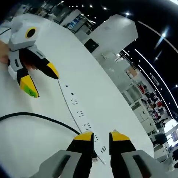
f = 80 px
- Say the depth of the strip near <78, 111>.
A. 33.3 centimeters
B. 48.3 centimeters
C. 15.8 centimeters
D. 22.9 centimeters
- D
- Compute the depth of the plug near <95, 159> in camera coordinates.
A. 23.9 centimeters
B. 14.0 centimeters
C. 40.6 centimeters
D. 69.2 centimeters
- B
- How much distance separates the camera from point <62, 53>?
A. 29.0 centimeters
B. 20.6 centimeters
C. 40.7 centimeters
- C
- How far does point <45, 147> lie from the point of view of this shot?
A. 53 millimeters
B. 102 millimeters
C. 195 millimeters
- B
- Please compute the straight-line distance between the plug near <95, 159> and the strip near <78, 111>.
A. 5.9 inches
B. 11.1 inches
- A
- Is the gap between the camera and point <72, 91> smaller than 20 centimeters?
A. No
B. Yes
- A
